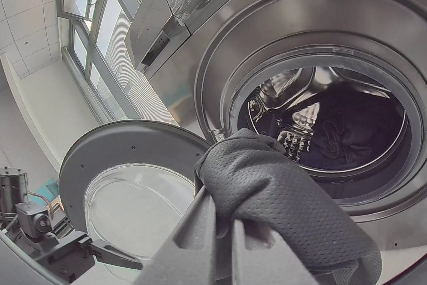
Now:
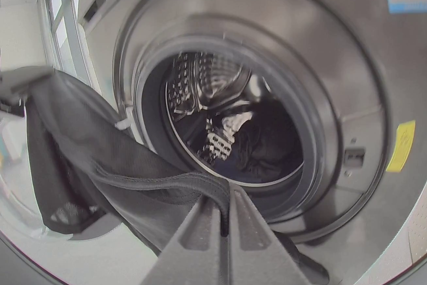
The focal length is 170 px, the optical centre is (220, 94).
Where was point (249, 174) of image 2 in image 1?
[344, 160]
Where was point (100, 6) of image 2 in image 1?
[163, 47]
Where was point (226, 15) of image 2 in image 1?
[326, 28]
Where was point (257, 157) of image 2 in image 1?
[348, 143]
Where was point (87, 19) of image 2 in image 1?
[147, 63]
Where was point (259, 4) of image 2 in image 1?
[357, 13]
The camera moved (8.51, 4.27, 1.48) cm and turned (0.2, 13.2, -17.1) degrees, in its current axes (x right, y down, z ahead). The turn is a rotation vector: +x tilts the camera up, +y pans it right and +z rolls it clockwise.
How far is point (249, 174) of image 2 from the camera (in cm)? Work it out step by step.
Match in image 1: (344, 160)
Lens distortion: too large to triangulate
Estimated depth ≈ 35.5 cm
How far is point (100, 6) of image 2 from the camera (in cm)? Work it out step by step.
Match in image 1: (163, 47)
Lens distortion: too large to triangulate
Estimated depth ≈ 25.7 cm
